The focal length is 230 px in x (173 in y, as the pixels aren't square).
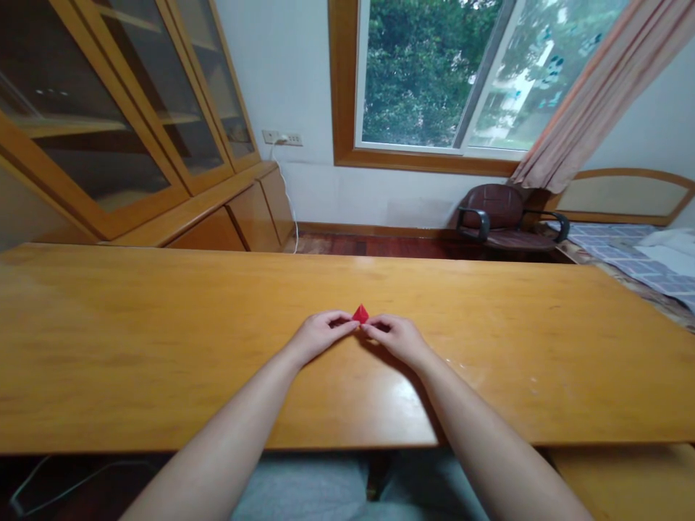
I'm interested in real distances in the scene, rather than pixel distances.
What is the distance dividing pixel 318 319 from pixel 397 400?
0.205 m

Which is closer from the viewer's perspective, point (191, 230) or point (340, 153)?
point (191, 230)

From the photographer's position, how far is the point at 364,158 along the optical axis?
1.521 meters

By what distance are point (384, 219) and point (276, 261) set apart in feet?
4.730

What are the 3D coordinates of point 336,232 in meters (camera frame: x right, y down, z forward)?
(-0.084, -0.333, 2.031)

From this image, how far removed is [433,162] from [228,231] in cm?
141.8

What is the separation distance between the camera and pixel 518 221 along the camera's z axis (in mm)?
1551

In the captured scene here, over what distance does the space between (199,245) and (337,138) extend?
1.195 meters

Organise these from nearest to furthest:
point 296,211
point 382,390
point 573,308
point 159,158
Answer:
point 382,390
point 573,308
point 159,158
point 296,211

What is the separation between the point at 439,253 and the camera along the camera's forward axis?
6.041ft

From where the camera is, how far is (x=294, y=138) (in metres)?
1.475

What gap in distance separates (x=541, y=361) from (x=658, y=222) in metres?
2.473

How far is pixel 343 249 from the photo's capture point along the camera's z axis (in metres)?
1.891

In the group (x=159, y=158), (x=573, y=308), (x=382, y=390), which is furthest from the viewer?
(x=159, y=158)

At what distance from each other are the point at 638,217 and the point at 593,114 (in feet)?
3.726

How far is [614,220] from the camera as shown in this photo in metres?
1.531

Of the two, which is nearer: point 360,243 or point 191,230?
point 191,230

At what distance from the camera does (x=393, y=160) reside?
1.525m

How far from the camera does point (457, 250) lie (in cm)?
185.9

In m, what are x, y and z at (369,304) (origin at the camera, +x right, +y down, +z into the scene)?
(0.053, 0.132, 0.512)

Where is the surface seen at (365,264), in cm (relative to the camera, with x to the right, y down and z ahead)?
(5.2, 1.5, 63.5)

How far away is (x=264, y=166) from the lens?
148.5 cm

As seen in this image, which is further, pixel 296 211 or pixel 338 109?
pixel 296 211
